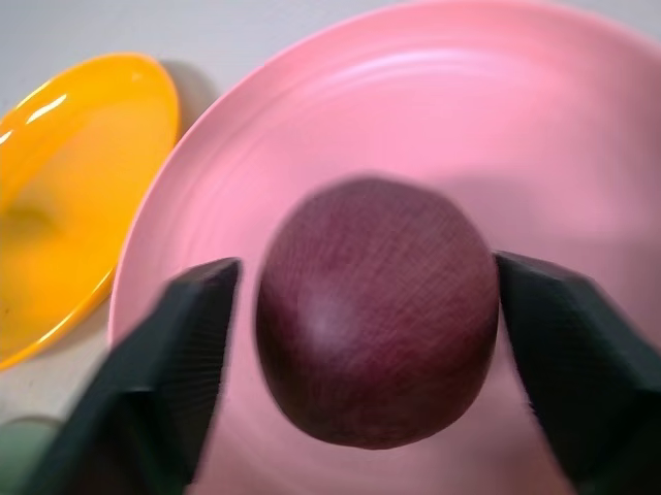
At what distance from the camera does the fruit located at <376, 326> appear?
2.9 in.

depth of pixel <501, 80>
5.7 in.

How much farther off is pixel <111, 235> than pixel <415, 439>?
4.9 in.

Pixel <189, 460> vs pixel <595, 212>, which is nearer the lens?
Pixel <189, 460>.

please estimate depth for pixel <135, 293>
6.1 in.

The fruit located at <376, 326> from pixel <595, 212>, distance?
3.2 in.

